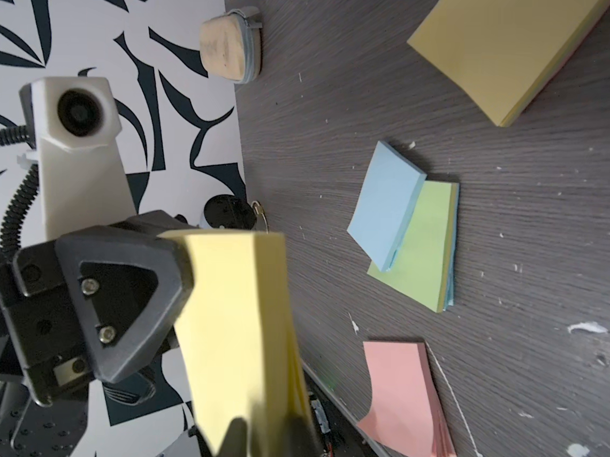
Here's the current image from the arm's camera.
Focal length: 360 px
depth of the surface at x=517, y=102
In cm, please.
The surface at x=517, y=102 sits about 17.0 cm away.
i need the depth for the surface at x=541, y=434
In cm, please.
It's about 20.1 cm away.
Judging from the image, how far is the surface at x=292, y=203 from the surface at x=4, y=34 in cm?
~49.4 cm
